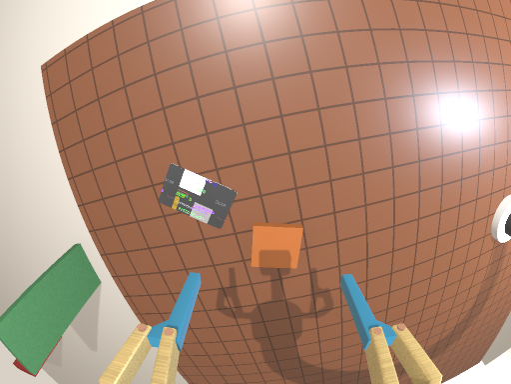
Query: Which way to the tile from the tool tip, left or right?
Result: right
Query: how far in front of the tool tip is the tile, along the approach
Round it. Don't use digits.
Result: thirteen centimetres
Query: From where the fingers are now, what move reaches the card? Give all three directions. Round it. Don't use digits.
Result: eight centimetres to the left, one centimetre up and fourteen centimetres forward
Query: Give the lateral move that would center the gripper on the spot at (x=347, y=253). Round it. Don't use digits.
Result: eleven centimetres to the right
Query: How distant is the spot at (x=316, y=323) from the gripper fingertips? Round it. Don't use digits.
Result: twenty-seven centimetres
Query: Depth reading at the spot at (x=401, y=233)? Round it. Don't use digits.
Result: thirty centimetres
Query: Which direction and how far sideways to align the fingertips with the spot at (x=401, y=233)? Round it. Don't use digits.
Result: nineteen centimetres to the right
Query: How much approach distance remains between the fingertips and the spot at (x=347, y=253)? Round it. Don't use digits.
Result: fourteen centimetres
